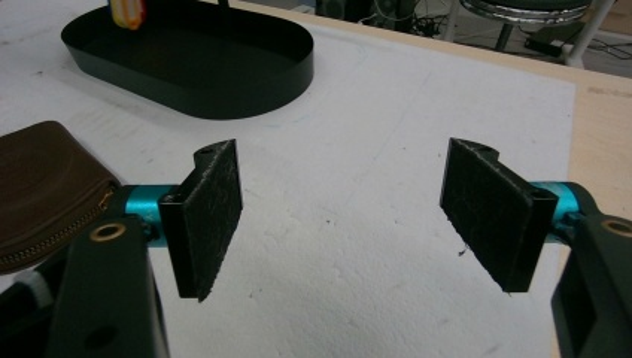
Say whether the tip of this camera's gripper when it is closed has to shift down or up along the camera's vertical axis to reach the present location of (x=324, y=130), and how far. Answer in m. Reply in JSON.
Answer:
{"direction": "up", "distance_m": 0.045}

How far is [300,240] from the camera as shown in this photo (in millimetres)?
192

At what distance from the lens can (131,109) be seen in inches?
11.48

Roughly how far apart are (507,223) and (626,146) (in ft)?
0.840

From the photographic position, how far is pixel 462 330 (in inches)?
6.11

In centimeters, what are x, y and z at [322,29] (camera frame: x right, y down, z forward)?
(0.9, -18.8, 40.7)

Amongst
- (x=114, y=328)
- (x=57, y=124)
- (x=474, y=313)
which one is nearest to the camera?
(x=114, y=328)

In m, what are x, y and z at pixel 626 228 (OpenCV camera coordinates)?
(0.066, 0.011, 0.068)

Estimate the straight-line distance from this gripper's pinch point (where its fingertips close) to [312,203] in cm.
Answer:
10.0

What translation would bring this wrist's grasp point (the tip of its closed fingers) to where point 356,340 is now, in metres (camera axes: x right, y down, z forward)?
(0.011, 0.071, 0.041)

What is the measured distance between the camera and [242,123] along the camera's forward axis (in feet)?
0.897

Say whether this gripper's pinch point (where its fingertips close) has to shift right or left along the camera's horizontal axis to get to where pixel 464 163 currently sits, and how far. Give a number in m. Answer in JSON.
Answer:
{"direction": "right", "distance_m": 0.036}

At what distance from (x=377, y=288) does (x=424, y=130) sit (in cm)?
14.3

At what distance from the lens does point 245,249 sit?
18.9cm

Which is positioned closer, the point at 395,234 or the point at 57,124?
the point at 395,234

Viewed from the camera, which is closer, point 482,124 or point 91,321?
point 91,321

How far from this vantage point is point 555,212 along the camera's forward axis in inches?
3.11

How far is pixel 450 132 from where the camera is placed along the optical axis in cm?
25.8

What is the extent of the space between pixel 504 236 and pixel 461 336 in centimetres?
9.7

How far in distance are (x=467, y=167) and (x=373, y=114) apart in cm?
18.8

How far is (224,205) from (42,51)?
44.3cm

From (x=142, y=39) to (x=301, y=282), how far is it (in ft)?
1.239

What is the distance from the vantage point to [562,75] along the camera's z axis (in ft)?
1.057

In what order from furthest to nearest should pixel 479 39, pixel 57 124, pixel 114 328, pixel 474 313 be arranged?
pixel 479 39 → pixel 57 124 → pixel 474 313 → pixel 114 328

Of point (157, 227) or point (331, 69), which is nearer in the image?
point (157, 227)

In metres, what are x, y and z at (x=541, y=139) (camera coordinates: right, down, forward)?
(0.175, -0.030, 0.250)

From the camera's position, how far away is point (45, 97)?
12.22 inches
